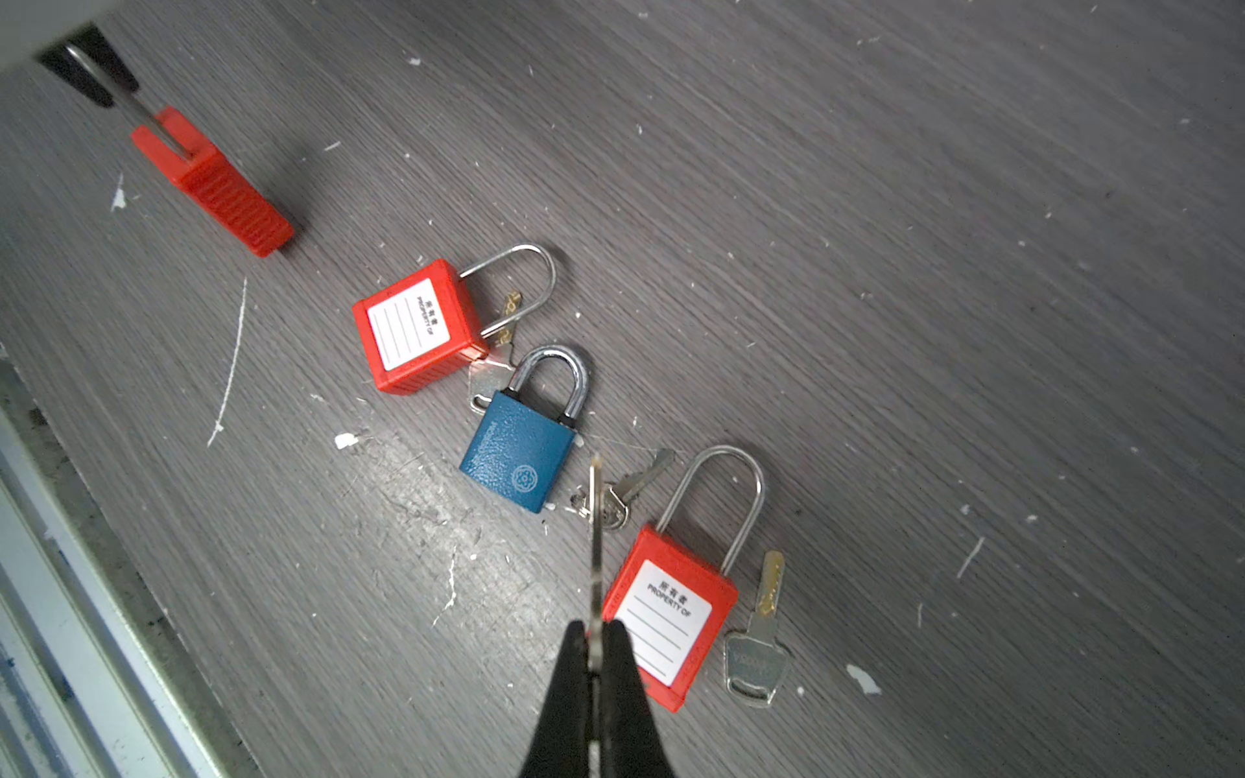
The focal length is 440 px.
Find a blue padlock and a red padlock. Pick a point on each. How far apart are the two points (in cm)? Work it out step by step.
Blue padlock: at (516, 455), depth ≈ 17.3 cm
Red padlock: at (672, 598), depth ≈ 15.2 cm
Difference across the image ≈ 7.3 cm
Depth difference = 17.3 − 15.2 = 2.1 cm
Distance = √(difference across the image² + depth difference²) = √(7.3² + 2.1²) = 7.6 cm
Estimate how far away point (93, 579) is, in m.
0.21
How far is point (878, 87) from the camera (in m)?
0.18
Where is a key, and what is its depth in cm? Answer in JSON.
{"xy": [754, 655], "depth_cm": 16.3}
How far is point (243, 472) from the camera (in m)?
0.21
